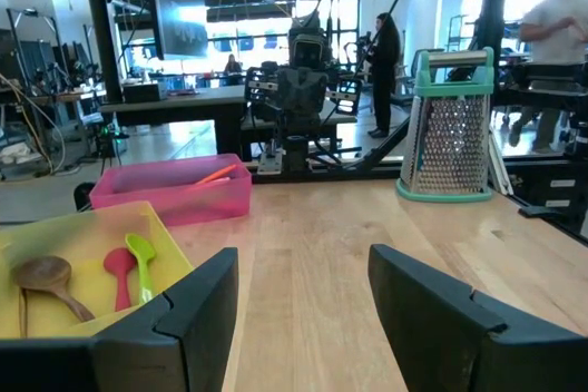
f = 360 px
Looking at the image, is the handle seen at column 121, row 297 situated on the gripper's left or right?
Answer: left
Must the jaws be moved left so they line up with the wooden spoon seen at column 42, row 275? True or false?
Answer: true
Work out how far left or right the red utensil seen at column 119, row 263 is from the claw. (in cm) A rough figure will do. Leave out the unit. Positive means right.
Answer: -20
Still short of the handle seen at column 121, row 297 after the jaws advance 50 cm straight ahead? True or false?
Answer: false
How much more forward travel do the fingers need to be level with the wooden spoon seen at column 42, row 275? (in cm) A rough figure will do. Leave out the unit.
Answer: 27
Depth reading at the red utensil seen at column 119, row 263? (in cm) A rough figure will do. Leave out the unit.
Answer: 47
